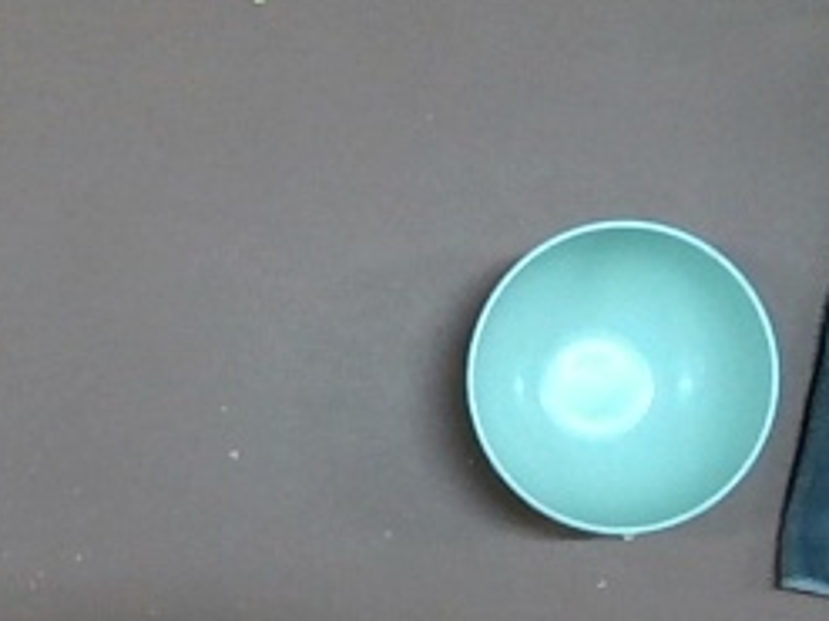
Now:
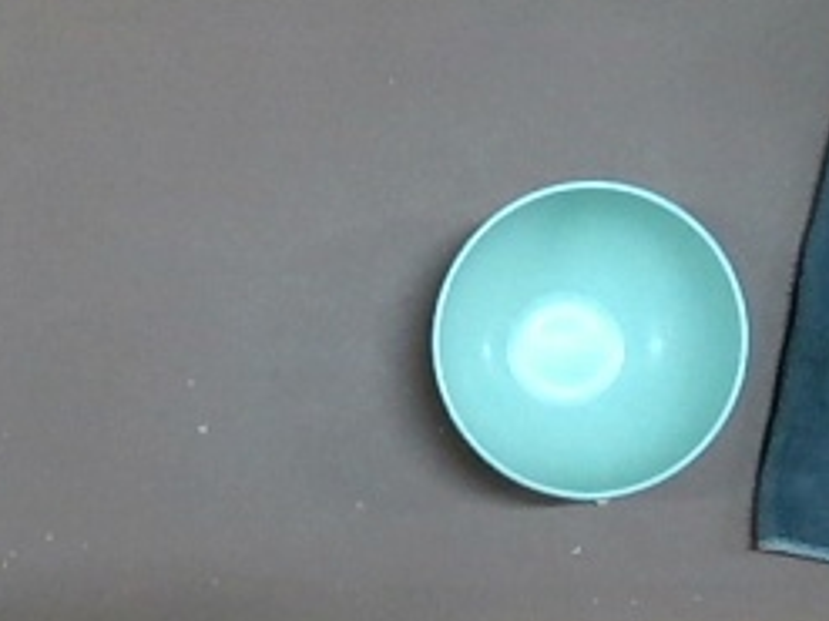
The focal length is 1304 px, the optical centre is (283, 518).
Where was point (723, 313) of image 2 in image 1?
[753, 354]
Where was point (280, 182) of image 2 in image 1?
[317, 213]
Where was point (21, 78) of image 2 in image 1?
[64, 103]
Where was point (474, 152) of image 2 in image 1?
[510, 188]
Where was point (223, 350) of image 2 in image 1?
[256, 377]
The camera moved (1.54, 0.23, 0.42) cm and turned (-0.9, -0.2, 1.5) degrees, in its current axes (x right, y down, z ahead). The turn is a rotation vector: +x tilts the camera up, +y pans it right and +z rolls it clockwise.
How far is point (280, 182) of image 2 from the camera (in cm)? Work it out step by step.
Same point in image 1: (317, 213)
Lens distortion: small
Corrected for the turn = (317, 213) rotated by (0.9, 0.2, -1.5) degrees = (313, 190)
Shift in x = 313 - 280 = 33 px
Pixels from centre = 313 - 283 = 30 px
Depth = (focal length * move right - pixels from centre * move ahead) / shift = (1304 * 1.54 - 30 * 0.42) / 33 = (2008.16 - 12.6) / 33 = 1995.56 / 33 = 60.5 cm
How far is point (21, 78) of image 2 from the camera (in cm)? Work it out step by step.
Same point in image 1: (64, 103)
Lens distortion: small
Corrected for the turn = (64, 103) rotated by (0.9, 0.2, -1.5) degrees = (56, 86)
Shift in x = 56 - 21 = 35 px
Pixels from centre = 56 - 283 = -227 px
Depth = (focal length * move right - pixels from centre * move ahead) / shift = (1304 * 1.54 - (-227) * 0.42) / 35 = (2008.16 - (-95.34)) / 35 = 2103.5 / 35 = 60.1 cm
